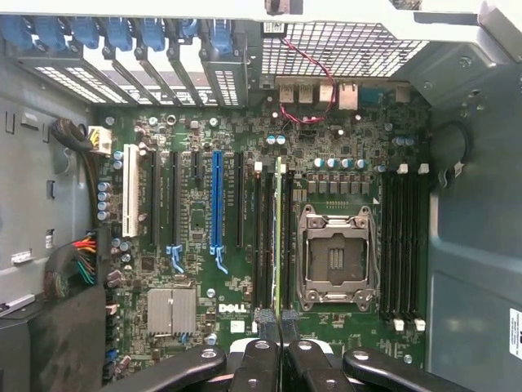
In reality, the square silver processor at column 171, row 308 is 0.046 metres wide.
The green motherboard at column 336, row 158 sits 0.318 metres from the camera.
